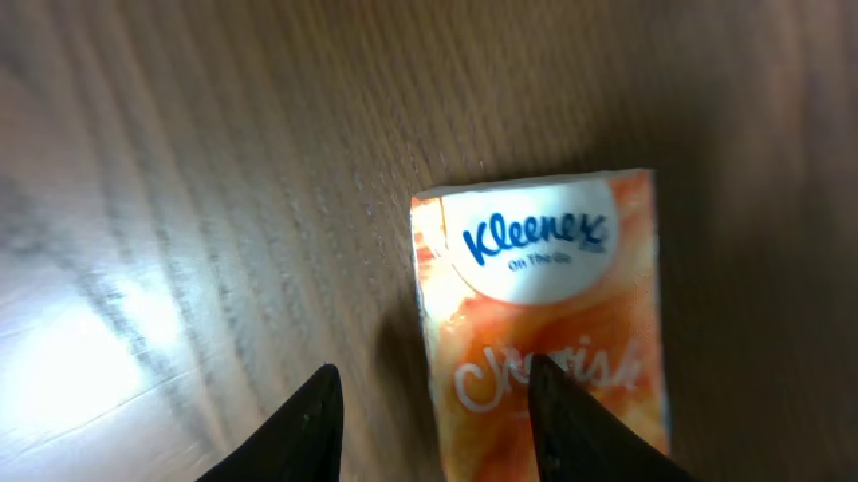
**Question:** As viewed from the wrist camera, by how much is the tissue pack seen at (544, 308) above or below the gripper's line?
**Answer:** Looks like 0.021 m up.

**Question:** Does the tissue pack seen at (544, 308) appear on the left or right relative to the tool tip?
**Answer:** right

